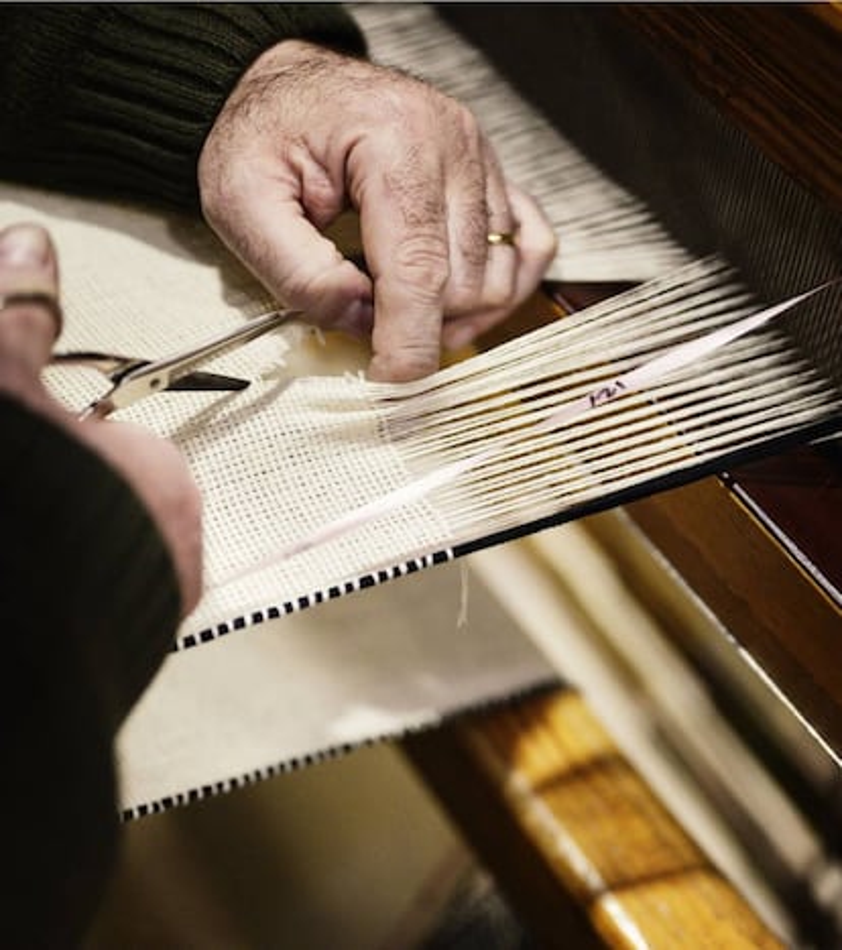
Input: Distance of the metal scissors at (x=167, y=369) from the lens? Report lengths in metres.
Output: 0.655 m
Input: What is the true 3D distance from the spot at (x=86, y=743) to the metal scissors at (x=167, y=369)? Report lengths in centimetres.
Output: 16.2 cm
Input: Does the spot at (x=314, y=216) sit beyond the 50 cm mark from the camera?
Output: yes
